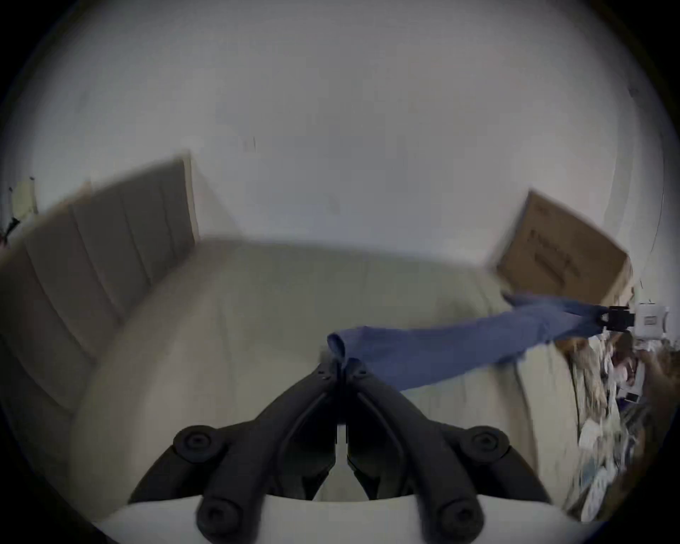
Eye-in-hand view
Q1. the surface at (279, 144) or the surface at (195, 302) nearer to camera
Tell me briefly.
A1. The surface at (195, 302) is closer to the camera.

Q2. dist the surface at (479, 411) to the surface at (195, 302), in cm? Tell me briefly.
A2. I get 69.4 cm.

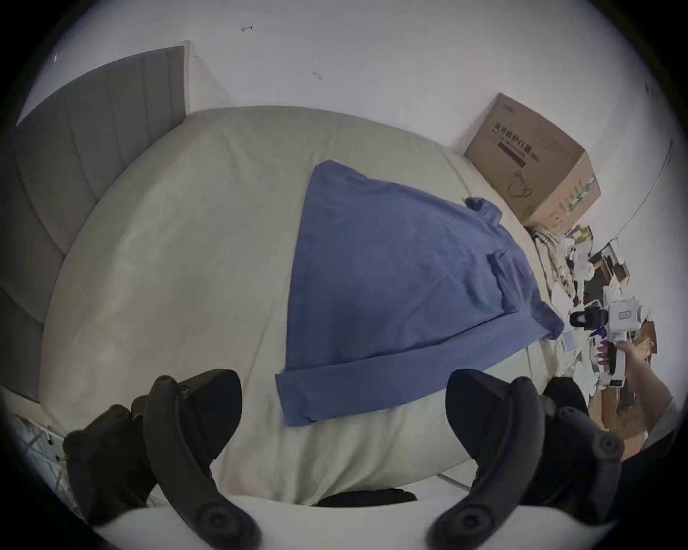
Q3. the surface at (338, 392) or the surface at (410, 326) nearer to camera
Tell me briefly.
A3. The surface at (338, 392) is closer to the camera.

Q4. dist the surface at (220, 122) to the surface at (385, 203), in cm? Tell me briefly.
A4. I get 64.2 cm.

